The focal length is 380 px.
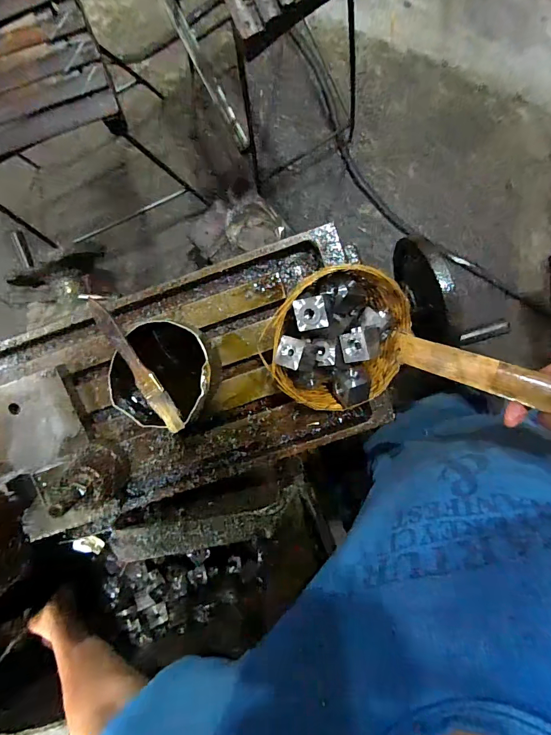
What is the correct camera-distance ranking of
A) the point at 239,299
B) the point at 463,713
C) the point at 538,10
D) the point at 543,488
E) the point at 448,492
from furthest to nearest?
the point at 538,10 → the point at 239,299 → the point at 448,492 → the point at 543,488 → the point at 463,713

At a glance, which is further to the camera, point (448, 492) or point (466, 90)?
point (466, 90)

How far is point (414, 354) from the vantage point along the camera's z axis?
368 mm

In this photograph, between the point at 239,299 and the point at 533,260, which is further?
the point at 533,260

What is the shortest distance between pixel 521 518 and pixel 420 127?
1278 millimetres

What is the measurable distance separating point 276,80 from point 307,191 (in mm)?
372

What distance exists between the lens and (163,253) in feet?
4.275

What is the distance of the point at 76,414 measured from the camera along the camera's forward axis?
0.437 m

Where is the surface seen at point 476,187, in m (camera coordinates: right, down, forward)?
(0.657, -0.592, 1.216)

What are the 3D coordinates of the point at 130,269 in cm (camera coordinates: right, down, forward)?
(-50.5, -34.1, 132.9)

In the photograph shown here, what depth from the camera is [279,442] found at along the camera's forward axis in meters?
0.469

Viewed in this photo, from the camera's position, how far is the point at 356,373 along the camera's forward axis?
0.373m

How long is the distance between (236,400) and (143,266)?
102.1 cm

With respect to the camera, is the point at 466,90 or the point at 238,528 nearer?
the point at 238,528

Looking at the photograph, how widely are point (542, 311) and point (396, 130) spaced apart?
2.506 feet

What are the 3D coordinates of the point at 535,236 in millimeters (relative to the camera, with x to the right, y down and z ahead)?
(864, -437, 1231)

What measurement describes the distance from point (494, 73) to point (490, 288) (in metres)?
0.705

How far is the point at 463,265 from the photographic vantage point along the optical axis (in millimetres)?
1216

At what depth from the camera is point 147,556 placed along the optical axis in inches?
17.46

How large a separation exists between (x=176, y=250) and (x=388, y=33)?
37.76 inches

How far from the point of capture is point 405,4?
1149 mm

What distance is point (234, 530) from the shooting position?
44.5cm

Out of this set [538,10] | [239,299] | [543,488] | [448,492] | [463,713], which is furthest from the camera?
[538,10]
